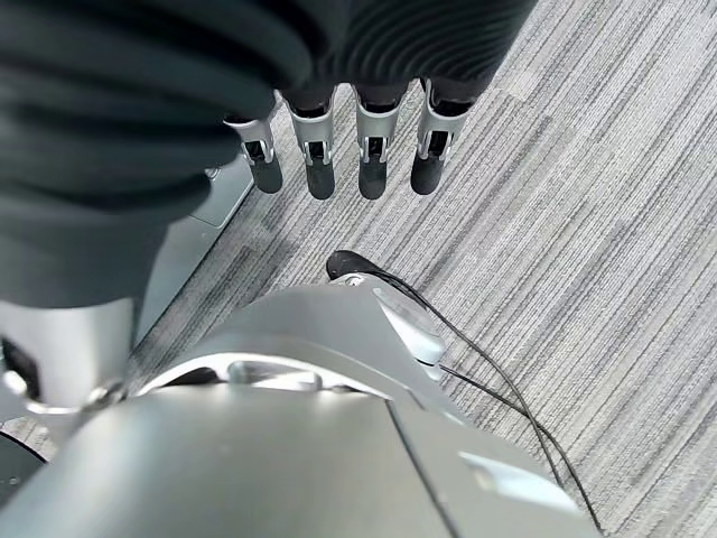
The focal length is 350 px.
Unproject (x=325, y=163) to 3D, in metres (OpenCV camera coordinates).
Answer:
(-0.007, -0.053, 0.152)

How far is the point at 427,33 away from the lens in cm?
6.0

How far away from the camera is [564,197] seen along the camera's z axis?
1.829 ft

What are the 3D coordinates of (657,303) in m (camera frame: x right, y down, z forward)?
(0.490, 0.027, 0.548)

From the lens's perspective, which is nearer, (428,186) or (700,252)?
(428,186)

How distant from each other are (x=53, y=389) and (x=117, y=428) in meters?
0.106

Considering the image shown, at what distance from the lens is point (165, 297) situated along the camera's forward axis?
599mm

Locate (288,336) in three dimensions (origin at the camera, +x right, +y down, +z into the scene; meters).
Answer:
(-0.016, 0.015, 0.106)

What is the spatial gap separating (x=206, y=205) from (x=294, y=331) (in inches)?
19.01

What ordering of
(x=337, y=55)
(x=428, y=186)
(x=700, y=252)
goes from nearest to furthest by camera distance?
(x=337, y=55), (x=428, y=186), (x=700, y=252)

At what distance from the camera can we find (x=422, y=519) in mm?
66

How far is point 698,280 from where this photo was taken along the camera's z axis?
539mm

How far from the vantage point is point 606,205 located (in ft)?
1.814

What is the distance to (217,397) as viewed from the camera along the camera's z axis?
83 mm

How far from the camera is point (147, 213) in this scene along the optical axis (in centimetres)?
6.4

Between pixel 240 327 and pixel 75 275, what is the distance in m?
0.048

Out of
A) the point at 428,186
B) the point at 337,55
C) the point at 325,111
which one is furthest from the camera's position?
the point at 428,186

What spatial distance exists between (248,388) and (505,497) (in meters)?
0.065

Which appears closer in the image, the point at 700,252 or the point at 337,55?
the point at 337,55

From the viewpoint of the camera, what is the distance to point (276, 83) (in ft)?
0.205

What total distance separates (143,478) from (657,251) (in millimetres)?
720

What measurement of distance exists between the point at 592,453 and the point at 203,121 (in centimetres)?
71.1

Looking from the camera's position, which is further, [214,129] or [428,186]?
[428,186]
